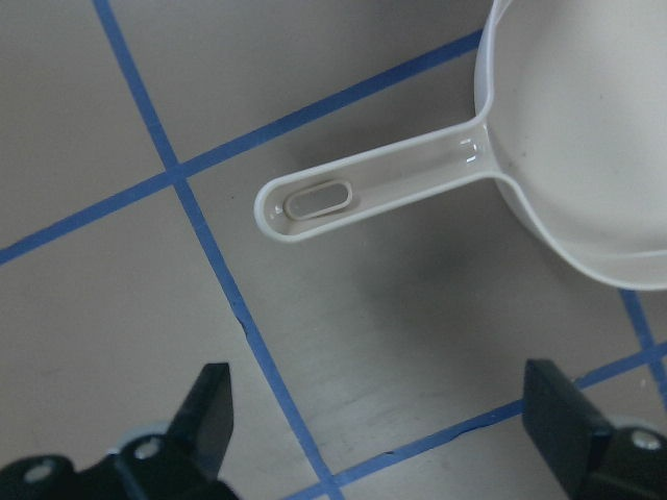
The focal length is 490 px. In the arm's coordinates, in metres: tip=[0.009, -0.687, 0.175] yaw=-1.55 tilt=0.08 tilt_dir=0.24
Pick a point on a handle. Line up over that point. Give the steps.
Handle: pixel (311, 202)
Where the gripper would land: (370, 276)
Gap right in the image ≈ -0.031 m
Gap up in the image ≈ 0.051 m
Image right, in the arm's axes = (cos(yaw), sin(yaw)) = (cos(-1.55), sin(-1.55)) = (0.021, -1.000)
Image up, in the arm's axes = (-sin(yaw), cos(yaw)) = (1.000, 0.021)
Move = gap right × image right + gap up × image up = -0.031 × (0.021, -1.000) + 0.051 × (1.000, 0.021) = (0.050, 0.032) m
New position = tip + move = (0.009, -0.687) + (0.050, 0.032) = (0.059, -0.655) m
Distance to move = √(0.050² + 0.032²) = 0.059 m
Already lined up (within 0.02 m)? 0.059 ≥ 0.02, so no
